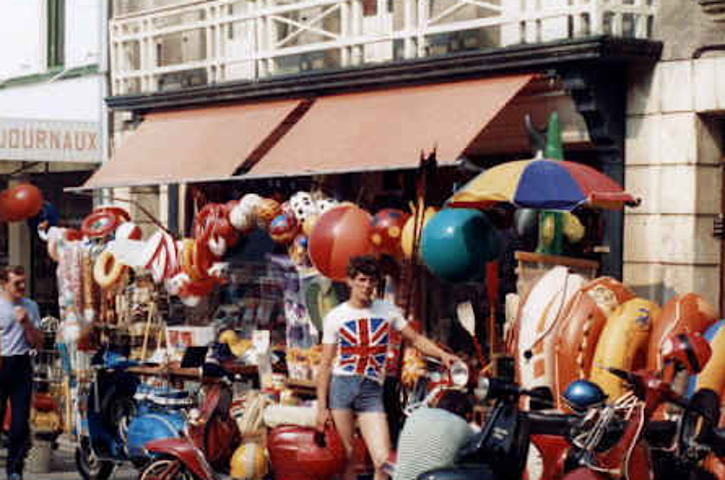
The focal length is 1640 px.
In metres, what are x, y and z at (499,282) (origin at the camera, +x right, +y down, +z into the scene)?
(1.28, 0.39, 15.25)

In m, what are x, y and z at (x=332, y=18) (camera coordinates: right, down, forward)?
(-0.34, -2.47, 18.32)

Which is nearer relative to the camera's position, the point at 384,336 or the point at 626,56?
the point at 384,336

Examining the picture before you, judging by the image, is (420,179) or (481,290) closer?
(420,179)

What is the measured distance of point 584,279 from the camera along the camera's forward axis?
12.6 metres

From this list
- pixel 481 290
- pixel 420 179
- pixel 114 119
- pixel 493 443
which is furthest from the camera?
pixel 114 119

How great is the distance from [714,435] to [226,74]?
11.2 metres

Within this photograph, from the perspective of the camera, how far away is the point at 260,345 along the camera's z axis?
14631 millimetres

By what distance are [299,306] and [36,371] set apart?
2.91 meters

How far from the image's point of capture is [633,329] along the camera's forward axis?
11749mm

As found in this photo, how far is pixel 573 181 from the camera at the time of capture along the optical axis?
12.2m

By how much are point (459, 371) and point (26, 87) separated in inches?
587

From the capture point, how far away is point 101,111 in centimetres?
2171

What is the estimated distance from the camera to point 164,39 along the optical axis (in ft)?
67.9

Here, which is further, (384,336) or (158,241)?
(158,241)

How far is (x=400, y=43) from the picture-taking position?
16641 millimetres

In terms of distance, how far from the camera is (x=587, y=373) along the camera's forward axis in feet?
39.0

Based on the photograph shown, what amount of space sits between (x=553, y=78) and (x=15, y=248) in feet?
38.6

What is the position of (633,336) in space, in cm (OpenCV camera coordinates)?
(194, 69, 1173)

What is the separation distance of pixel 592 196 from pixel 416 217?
55.6 inches

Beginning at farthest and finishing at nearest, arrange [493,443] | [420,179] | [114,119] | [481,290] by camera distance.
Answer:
[114,119] > [481,290] > [420,179] > [493,443]

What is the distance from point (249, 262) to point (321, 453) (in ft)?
22.4

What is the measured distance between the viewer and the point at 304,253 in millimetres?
15211
